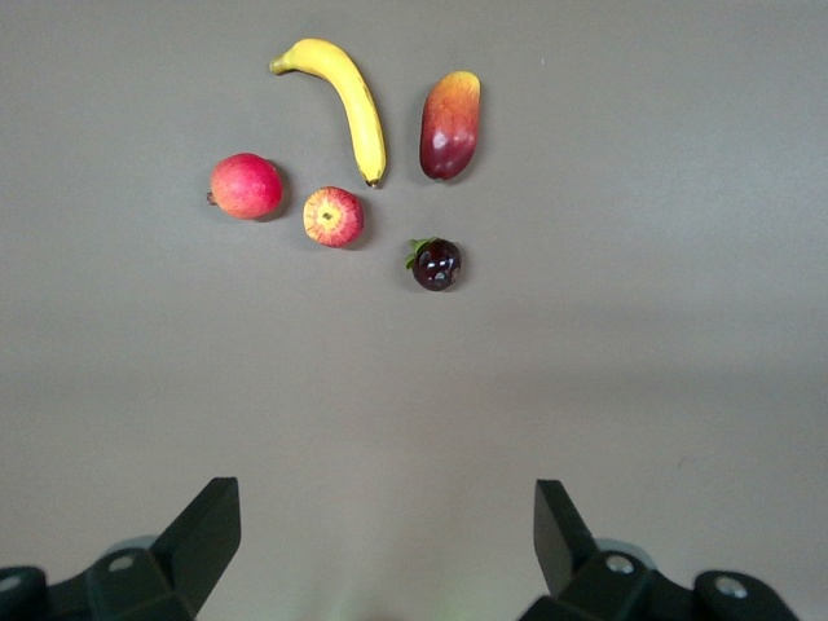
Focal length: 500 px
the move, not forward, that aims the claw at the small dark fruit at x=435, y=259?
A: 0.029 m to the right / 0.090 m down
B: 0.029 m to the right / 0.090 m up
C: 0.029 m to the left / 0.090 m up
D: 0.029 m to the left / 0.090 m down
B
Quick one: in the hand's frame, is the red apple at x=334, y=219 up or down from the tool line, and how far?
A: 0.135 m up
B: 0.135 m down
A
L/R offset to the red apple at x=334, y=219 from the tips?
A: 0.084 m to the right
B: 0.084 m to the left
B
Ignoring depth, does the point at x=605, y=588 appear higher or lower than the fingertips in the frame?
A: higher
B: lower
B
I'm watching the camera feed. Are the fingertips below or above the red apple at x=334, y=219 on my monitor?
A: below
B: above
A
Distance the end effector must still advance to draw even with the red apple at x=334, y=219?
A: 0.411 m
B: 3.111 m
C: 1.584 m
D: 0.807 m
A
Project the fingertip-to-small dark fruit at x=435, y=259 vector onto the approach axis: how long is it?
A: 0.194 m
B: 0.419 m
B
